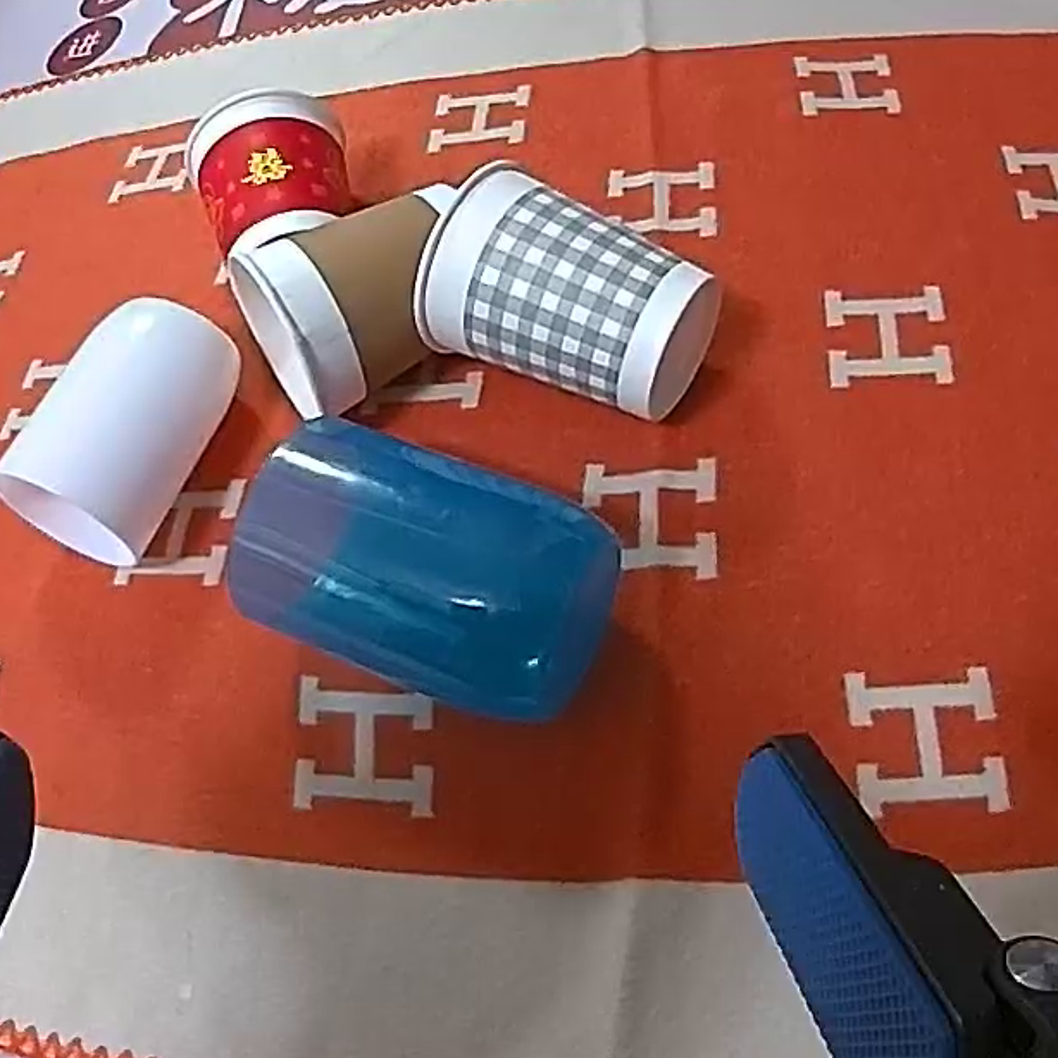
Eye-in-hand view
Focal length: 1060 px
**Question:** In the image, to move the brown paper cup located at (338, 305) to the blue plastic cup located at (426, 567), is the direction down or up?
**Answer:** Down.

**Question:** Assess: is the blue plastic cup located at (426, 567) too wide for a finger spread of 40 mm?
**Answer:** Yes.

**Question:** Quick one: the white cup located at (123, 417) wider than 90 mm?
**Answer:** No.

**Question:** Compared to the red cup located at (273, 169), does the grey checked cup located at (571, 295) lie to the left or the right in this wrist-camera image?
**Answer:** Right.

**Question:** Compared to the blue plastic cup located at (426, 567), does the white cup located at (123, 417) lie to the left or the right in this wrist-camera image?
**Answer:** Left.

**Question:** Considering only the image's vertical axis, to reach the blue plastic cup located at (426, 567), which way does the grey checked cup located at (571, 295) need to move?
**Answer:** Down.

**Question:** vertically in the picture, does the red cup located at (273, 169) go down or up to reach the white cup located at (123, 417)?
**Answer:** Down.

